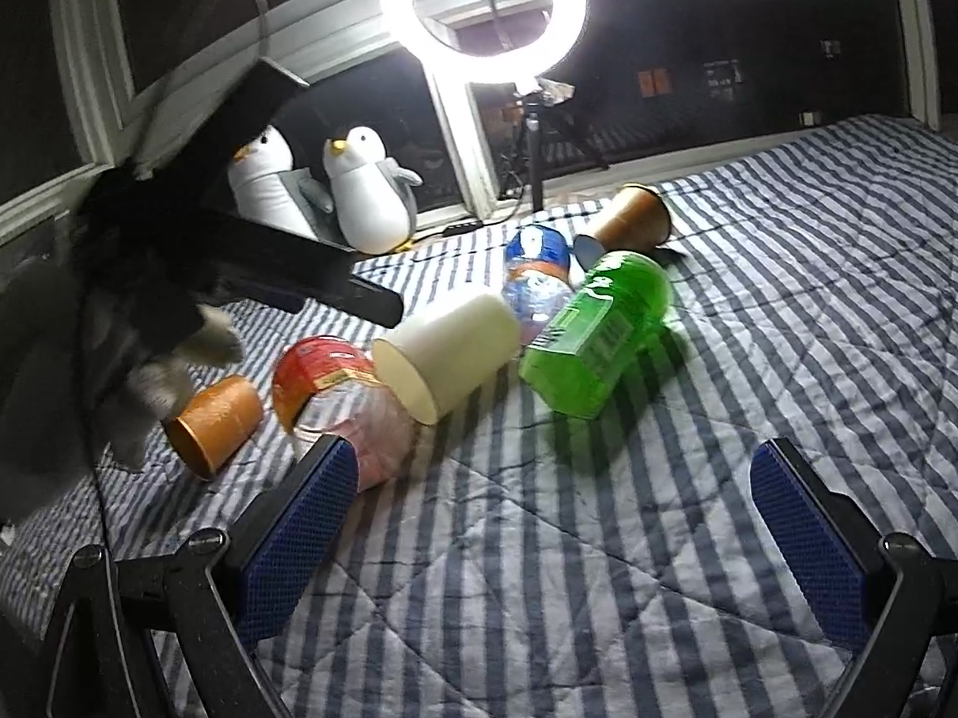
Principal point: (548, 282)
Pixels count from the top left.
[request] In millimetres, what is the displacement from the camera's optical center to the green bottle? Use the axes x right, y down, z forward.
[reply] 30, 20, 305
